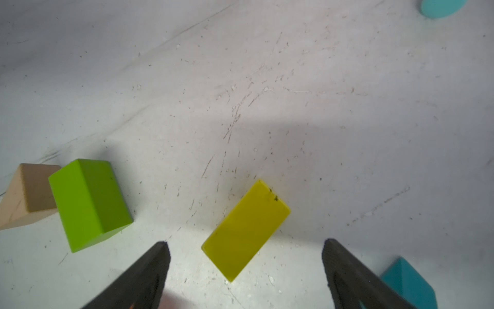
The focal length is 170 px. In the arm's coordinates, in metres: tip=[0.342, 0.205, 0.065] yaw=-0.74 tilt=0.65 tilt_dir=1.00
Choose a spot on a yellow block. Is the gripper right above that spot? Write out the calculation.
Yellow block: pixel (246, 230)
Going straight down, the gripper lands at: (248, 237)
Error right in the picture ~ -0.002 m
Error up in the picture ~ 0.004 m
Picture right, in the arm's axes = (cos(yaw), sin(yaw)) = (cos(-0.74), sin(-0.74)) = (0.738, -0.674)
Picture up, in the arm's axes = (-sin(yaw), cos(yaw)) = (0.674, 0.738)
Move = error right * picture right + error up * picture up = -0.002 * (0.738, -0.674) + 0.004 * (0.674, 0.738) = (0.001, 0.004) m
New position = tip + move = (0.342, 0.205) + (0.001, 0.004) = (0.343, 0.209) m
Distance to move = sqrt(0.001**2 + 0.004**2) = 0.004 m
Lined up (within 0.02 m)? 0.004 < 0.02, so yes
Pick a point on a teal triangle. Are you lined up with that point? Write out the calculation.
Teal triangle: pixel (408, 283)
Going straight down, the gripper lands at: (248, 237)
Error right in the picture ~ 0.106 m
Error up in the picture ~ -0.028 m
Picture right, in the arm's axes = (cos(yaw), sin(yaw)) = (cos(-0.74), sin(-0.74)) = (0.738, -0.674)
Picture up, in the arm's axes = (-sin(yaw), cos(yaw)) = (0.674, 0.738)
Move = error right * picture right + error up * picture up = 0.106 * (0.738, -0.674) + (-0.028) * (0.674, 0.738) = (0.059, -0.092) m
New position = tip + move = (0.342, 0.205) + (0.059, -0.092) = (0.401, 0.113) m
Distance to move = sqrt(0.059**2 + (-0.092)**2) = 0.109 m
Lined up (within 0.02 m)? 0.109 >= 0.02, so no
